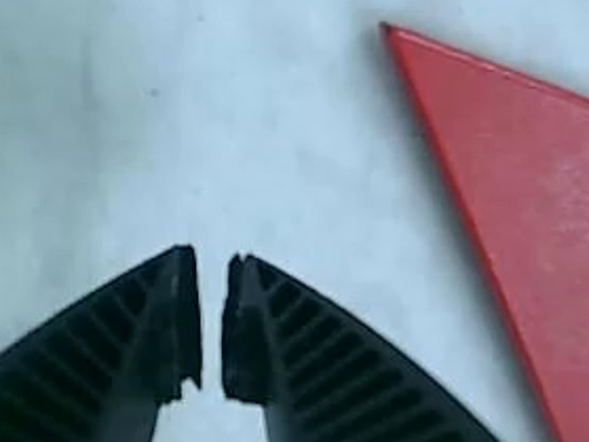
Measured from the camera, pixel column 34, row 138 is 14.7 centimeters away.
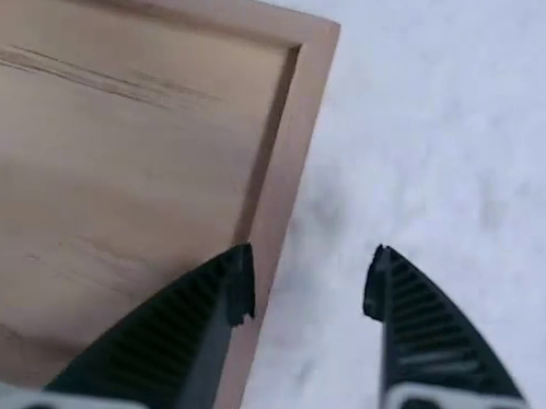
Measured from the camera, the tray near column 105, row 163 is 14.7 centimeters away.
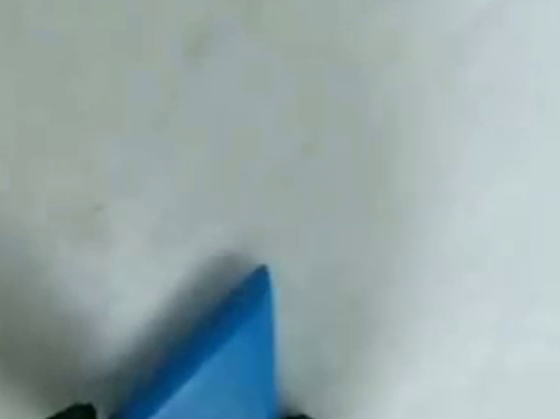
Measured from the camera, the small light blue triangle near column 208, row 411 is 11.2 centimeters away.
